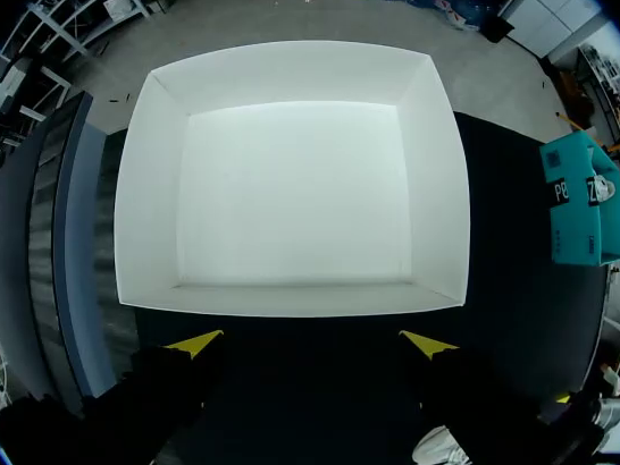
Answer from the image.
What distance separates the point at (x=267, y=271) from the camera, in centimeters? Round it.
Close to 34 centimeters.
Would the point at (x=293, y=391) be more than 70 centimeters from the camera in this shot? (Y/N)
N
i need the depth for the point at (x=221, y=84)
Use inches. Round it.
Approximately 12 inches.
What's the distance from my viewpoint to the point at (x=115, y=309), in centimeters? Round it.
Somewhere near 34 centimeters.
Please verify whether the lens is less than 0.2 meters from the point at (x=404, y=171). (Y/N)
N
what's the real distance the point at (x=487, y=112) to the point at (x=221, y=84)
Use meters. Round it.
The distance is about 0.51 meters.
